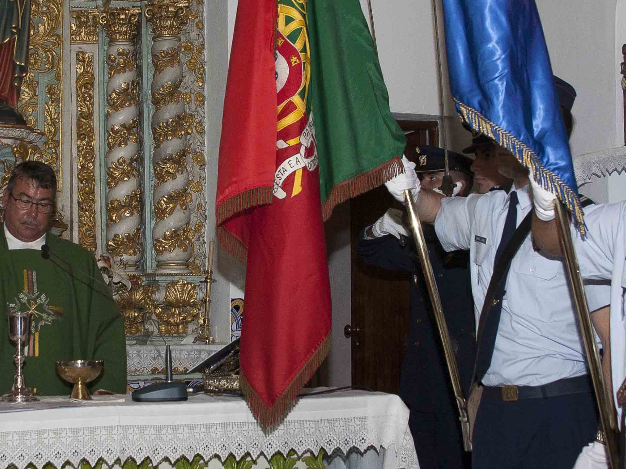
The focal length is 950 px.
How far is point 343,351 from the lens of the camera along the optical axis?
744cm

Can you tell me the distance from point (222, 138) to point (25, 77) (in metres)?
3.54

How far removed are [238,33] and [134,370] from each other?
9.86 ft

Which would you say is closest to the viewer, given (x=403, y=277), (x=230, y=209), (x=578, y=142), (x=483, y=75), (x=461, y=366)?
(x=483, y=75)

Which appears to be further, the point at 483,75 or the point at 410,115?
the point at 410,115

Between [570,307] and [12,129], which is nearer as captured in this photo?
[570,307]

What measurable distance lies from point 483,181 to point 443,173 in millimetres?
524

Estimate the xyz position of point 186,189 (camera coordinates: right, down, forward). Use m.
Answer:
(-0.85, -0.30, 6.32)

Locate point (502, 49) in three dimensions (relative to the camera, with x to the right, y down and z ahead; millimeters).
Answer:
(559, -547, 2831)

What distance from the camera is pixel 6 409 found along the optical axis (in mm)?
3152

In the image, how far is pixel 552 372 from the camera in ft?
10.1

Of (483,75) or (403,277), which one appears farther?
(403,277)

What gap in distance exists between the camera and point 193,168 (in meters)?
6.41

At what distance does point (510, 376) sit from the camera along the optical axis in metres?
3.11

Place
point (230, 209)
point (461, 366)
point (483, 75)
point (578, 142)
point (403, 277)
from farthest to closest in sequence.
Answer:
point (403, 277), point (578, 142), point (461, 366), point (230, 209), point (483, 75)

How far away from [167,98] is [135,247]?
41.0 inches

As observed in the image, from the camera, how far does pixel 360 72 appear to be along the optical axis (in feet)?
11.4

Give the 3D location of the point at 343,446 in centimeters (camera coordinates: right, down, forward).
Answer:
(11, 80, 358)

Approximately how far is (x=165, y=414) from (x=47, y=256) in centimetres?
146

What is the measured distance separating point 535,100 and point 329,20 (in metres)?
1.00

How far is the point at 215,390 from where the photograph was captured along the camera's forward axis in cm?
372

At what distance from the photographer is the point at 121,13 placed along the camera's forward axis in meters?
6.56

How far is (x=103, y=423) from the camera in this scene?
3.24m
